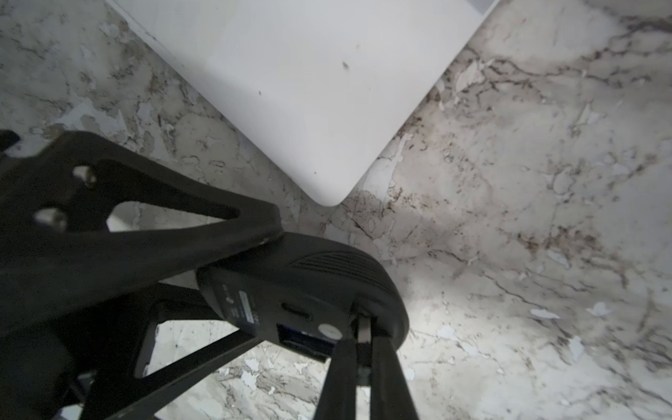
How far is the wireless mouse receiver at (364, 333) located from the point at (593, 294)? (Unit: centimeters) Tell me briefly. About 10.4 cm.
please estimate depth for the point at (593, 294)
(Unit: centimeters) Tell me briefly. Somewhere near 11.0 cm.
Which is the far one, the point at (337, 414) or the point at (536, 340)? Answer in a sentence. The point at (536, 340) is the farther one.
